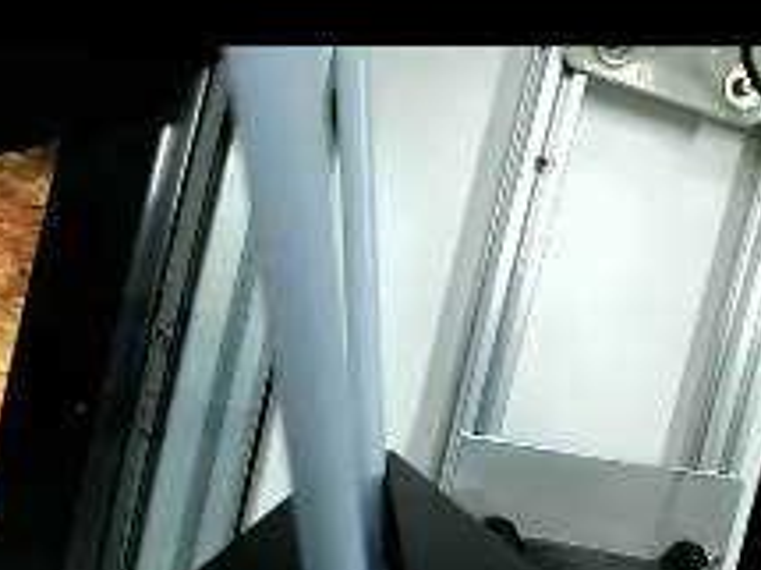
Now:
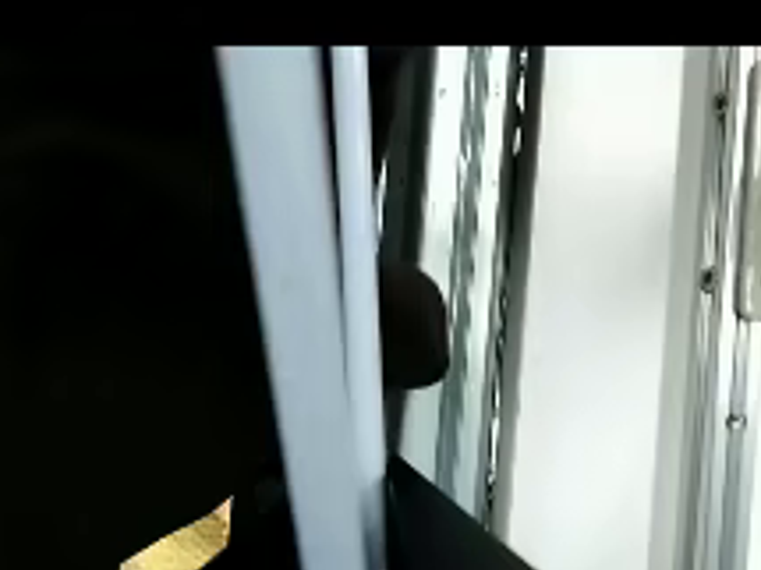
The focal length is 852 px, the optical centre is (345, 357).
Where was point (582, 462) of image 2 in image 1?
[399, 174]
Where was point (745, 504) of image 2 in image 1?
[543, 241]
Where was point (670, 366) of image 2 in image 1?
[496, 101]
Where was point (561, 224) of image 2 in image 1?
out of view
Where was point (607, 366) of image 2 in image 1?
[436, 88]
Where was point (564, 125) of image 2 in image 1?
out of view
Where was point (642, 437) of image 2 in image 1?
[459, 163]
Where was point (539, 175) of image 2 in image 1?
out of view
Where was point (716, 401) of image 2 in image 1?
[532, 141]
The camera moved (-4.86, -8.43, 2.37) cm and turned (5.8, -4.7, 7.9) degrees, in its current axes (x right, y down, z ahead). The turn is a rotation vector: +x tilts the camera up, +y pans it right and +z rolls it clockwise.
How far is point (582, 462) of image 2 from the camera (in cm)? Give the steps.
Match in image 1: (399, 174)
Lens distortion: small
Corrected for the turn = (399, 174) rotated by (-5.8, 4.7, -7.9) degrees = (448, 251)
Disparity in y = 251 - 462 = -211 px
Pixels from centre = 251 - 357 = -106 px
Depth = (focal length * move down - pixels from centre * move ahead) / disparity = (852 * (-8.43) - (-106) * 2.37) / (-211) = (-7182.36 - (-251.22)) / (-211) = -6931.14 / (-211) = 32.8 cm
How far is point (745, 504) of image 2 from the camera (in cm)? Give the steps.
Match in image 1: (543, 241)
Lens distortion: small
Corrected for the turn = (543, 241) rotated by (-5.8, 4.7, -7.9) degrees = (603, 295)
Disparity in y = 295 - 504 = -209 px
Pixels from centre = 295 - 357 = -62 px
Depth = (focal length * move down - pixels from centre * move ahead) / disparity = (852 * (-8.43) - (-62) * 2.37) / (-209) = (-7182.36 - (-146.94)) / (-209) = -7035.42 / (-209) = 33.7 cm
